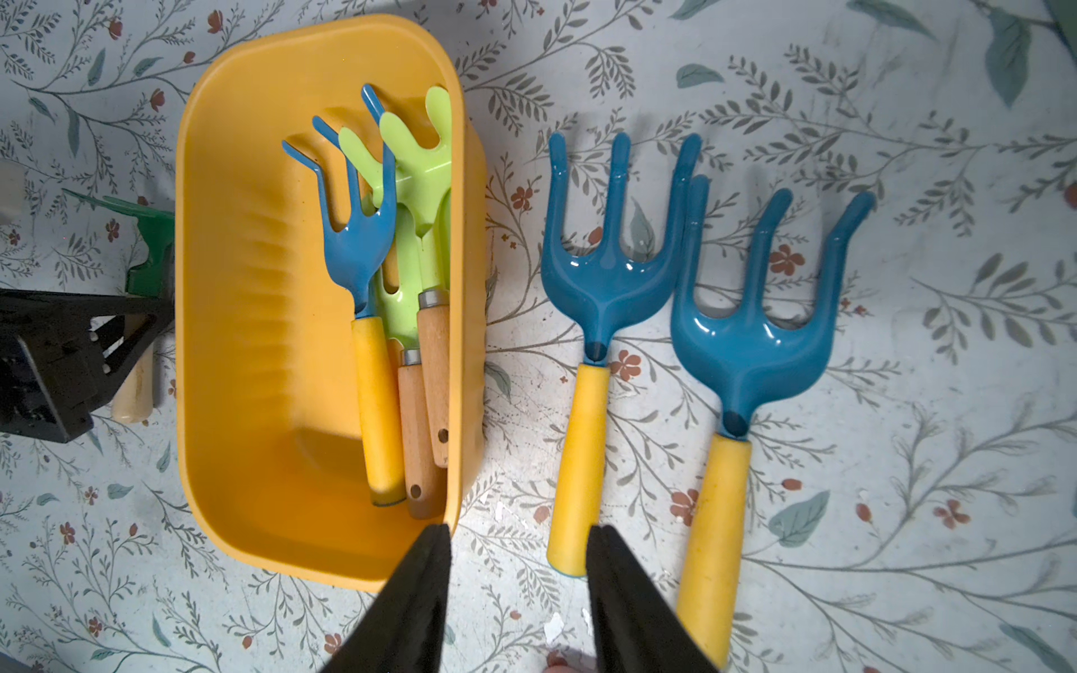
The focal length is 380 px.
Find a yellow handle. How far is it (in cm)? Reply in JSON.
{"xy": [578, 501], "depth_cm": 19.8}
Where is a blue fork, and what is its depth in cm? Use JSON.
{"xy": [607, 290], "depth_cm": 20.1}
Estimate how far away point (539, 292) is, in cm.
22.4
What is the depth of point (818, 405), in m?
0.19
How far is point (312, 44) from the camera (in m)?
0.19
